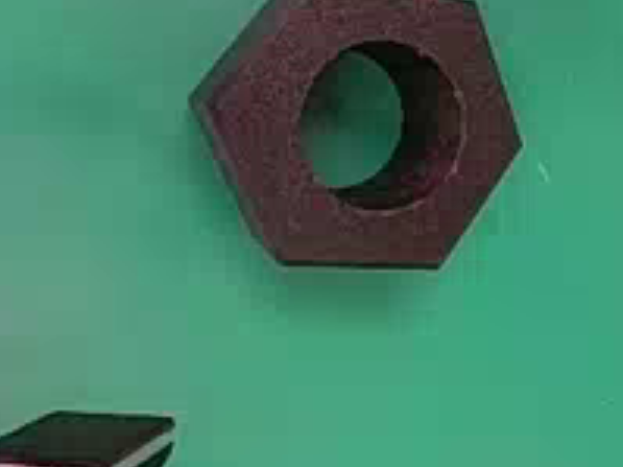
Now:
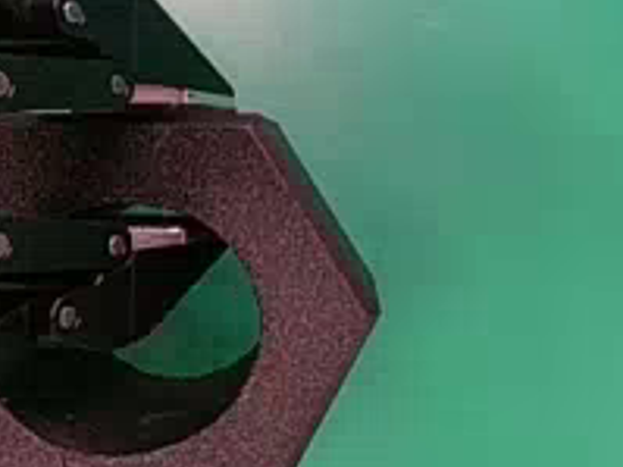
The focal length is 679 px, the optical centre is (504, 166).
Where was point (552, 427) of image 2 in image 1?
out of view
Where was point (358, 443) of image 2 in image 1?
[610, 118]
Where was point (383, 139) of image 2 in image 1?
out of view
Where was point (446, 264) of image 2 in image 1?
out of view
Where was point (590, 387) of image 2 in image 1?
out of view
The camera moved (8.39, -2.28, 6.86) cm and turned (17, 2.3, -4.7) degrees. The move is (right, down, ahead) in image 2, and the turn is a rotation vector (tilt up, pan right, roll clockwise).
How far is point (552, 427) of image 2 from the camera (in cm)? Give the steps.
In image 1: out of view, so can't triangulate
Depth by eye ≈ 27.7 cm
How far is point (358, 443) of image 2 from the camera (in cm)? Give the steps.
In image 1: (610, 118)
Lens distortion: small
Without the rotation = (610, 118) rotated by (-17, -2.3, 4.7) degrees = (580, 330)
Parallax in x = 580 - 358 = 222 px
Pixels from centre = 580 - 504 = 76 px
Depth = (focal length · move right - pixels from centre · move ahead) / parallax = (679 · 8.39 - 76 · 6.86) / 222 = (5696.81 - 521.36) / 222 = 5175.45 / 222 = 23.3 cm
